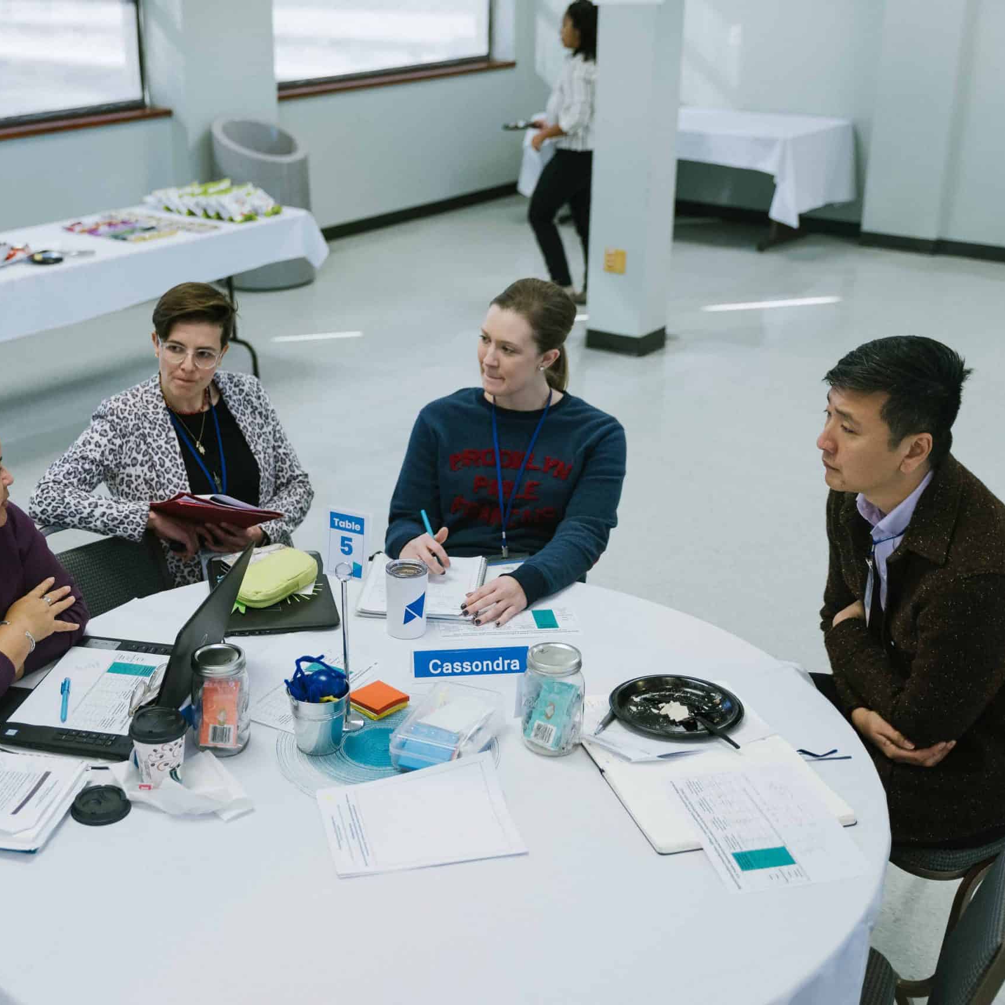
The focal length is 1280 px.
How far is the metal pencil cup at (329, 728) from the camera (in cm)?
198.9
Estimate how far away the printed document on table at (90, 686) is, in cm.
217.4
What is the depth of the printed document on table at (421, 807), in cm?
183.7
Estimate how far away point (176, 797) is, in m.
1.87
